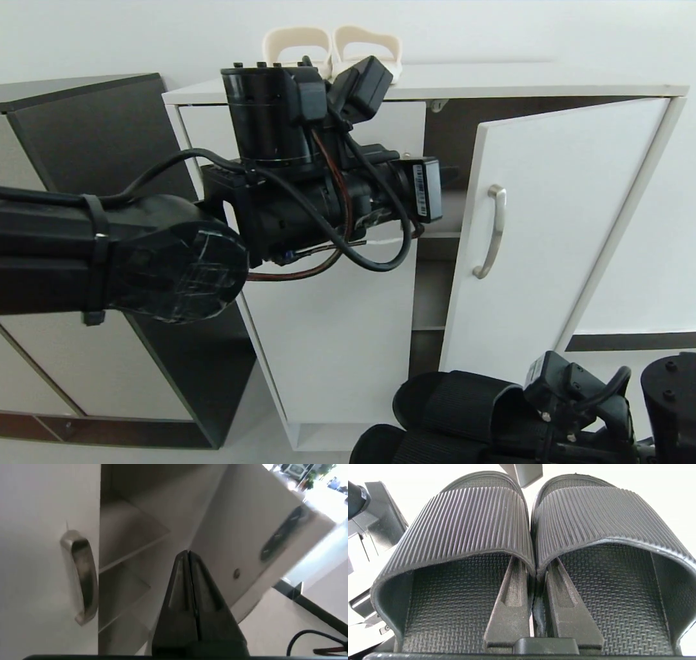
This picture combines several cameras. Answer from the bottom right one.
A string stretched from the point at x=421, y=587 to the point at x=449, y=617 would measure 0.028 meters.
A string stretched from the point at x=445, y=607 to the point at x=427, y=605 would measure 0.011 meters.
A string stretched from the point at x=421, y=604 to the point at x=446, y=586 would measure 0.017 meters.
